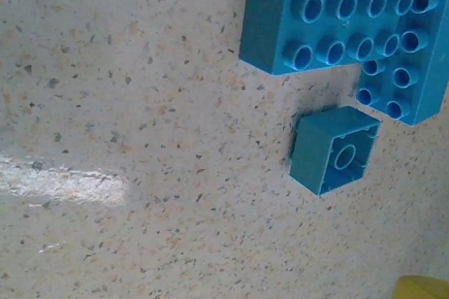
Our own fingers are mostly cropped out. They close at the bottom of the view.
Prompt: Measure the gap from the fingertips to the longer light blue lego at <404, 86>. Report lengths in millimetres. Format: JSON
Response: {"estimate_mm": 135}

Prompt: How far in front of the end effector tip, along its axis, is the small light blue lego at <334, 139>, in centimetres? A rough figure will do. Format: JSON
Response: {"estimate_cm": 9}

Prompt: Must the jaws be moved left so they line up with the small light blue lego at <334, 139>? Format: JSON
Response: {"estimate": false}

